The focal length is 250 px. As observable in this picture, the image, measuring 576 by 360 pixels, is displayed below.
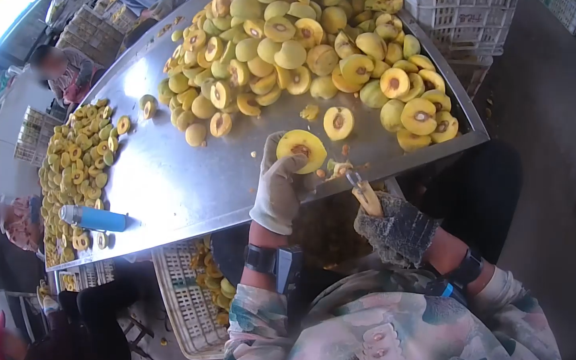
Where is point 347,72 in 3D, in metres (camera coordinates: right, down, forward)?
(0.110, -0.201, 0.415)

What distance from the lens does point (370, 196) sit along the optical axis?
0.303 metres

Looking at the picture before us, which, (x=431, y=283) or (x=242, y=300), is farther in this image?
(x=242, y=300)

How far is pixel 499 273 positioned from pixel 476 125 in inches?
9.86

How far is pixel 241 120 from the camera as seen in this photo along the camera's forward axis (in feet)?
1.932

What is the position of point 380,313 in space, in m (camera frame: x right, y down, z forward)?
(0.118, 0.170, 0.263)

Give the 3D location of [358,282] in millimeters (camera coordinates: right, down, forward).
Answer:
(121, 175, 379)

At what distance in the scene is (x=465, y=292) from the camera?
0.787 ft

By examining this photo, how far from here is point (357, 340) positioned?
0.764ft

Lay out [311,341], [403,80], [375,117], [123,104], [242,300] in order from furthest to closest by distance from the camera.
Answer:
[123,104]
[375,117]
[403,80]
[242,300]
[311,341]

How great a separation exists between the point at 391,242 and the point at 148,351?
1.413 m

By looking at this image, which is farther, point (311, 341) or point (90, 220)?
point (90, 220)

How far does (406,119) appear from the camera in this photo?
1.239 ft

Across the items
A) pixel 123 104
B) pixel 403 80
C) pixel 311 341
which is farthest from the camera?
pixel 123 104

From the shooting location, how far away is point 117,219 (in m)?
0.659

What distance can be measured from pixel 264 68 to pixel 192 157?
29.6cm

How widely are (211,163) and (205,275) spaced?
479 mm

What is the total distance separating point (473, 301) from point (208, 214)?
545mm

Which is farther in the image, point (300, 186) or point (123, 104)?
point (123, 104)

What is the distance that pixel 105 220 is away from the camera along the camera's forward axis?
0.620 metres

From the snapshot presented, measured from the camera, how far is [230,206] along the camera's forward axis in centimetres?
53.0

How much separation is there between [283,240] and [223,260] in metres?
0.209

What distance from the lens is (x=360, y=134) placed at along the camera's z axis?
1.542 ft
